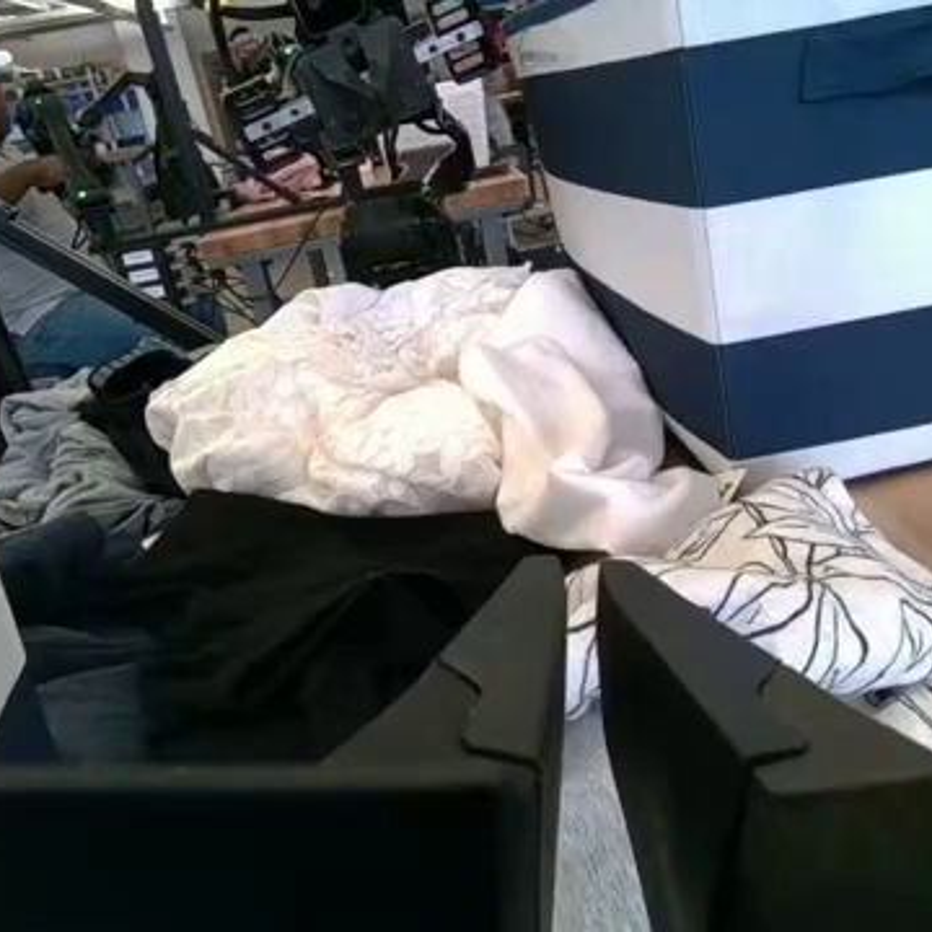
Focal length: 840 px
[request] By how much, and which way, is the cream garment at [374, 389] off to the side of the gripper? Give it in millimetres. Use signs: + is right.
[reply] -92
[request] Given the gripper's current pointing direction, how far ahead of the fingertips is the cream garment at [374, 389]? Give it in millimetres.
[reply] 417
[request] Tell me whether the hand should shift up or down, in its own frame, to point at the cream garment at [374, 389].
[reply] down
